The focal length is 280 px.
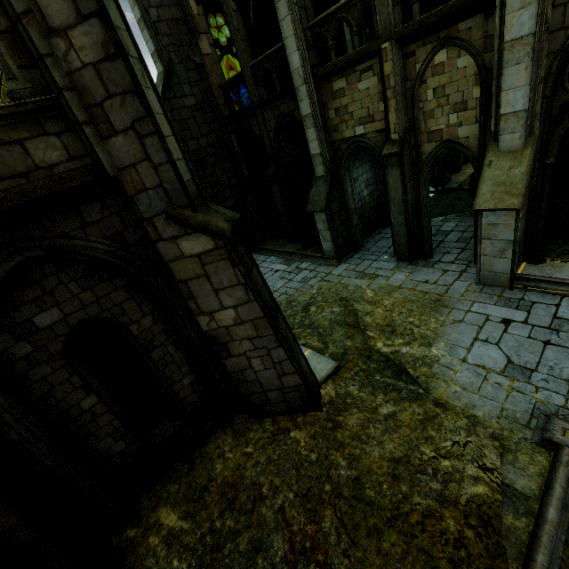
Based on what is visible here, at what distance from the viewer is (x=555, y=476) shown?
413cm

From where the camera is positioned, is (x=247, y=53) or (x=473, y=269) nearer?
(x=473, y=269)

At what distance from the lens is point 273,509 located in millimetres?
4590

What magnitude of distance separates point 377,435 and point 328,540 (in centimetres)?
184

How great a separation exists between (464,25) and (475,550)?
32.7ft

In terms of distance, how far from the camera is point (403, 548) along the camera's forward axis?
380 centimetres

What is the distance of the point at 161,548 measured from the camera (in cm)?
457

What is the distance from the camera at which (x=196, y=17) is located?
12.0 meters

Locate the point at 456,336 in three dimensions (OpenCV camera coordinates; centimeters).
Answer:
(423, 128, 700)

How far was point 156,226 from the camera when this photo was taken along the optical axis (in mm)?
4113

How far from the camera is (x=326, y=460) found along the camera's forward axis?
508 cm

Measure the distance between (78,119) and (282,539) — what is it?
248 inches

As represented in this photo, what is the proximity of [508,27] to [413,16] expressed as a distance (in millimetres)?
2435

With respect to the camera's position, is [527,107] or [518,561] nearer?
[518,561]

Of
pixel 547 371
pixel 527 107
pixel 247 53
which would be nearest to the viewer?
pixel 547 371

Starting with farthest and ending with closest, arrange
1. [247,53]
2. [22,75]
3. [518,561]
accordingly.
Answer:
[247,53]
[518,561]
[22,75]

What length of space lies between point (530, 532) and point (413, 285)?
639 cm

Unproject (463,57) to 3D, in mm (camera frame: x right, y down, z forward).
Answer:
(4295, -5446, 6820)

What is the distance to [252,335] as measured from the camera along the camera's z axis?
5.07m

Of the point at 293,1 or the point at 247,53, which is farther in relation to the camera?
the point at 247,53

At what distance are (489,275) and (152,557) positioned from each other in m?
9.73

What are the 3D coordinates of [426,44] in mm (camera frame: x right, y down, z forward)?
(3573, -6059, 7168)

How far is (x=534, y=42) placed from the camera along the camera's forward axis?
5.62m
